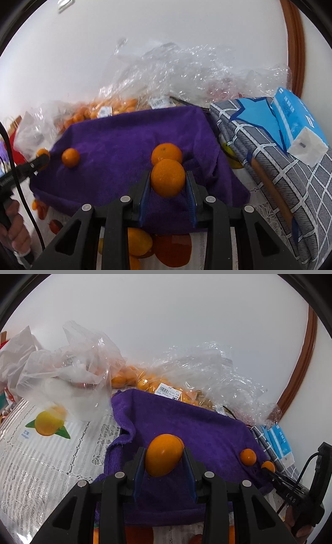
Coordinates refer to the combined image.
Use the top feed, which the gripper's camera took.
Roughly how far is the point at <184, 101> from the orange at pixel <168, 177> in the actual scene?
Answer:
The distance separating the point at <184, 101> and the orange at pixel <168, 177> is roughly 0.212 m.
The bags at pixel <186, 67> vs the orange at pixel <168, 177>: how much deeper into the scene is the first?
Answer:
Depth-wise, the bags at pixel <186, 67> exceeds the orange at pixel <168, 177> by 0.211 m.
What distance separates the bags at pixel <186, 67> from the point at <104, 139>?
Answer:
In the real scene, the bags at pixel <186, 67> and the point at <104, 139> are separated by 0.275 m, point to point.
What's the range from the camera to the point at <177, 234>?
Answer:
The distance between the lens and the point at <177, 234> is 0.109 m.
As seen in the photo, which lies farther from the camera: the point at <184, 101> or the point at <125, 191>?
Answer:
Between the point at <184, 101> and the point at <125, 191>, the more distant from the lens is the point at <184, 101>.
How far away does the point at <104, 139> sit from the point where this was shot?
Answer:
The estimated depth of the point at <104, 139> from the camera is 0.262 m.
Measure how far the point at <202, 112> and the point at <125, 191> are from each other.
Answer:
In the real scene, the point at <202, 112> and the point at <125, 191> are separated by 0.184 m, point to point.
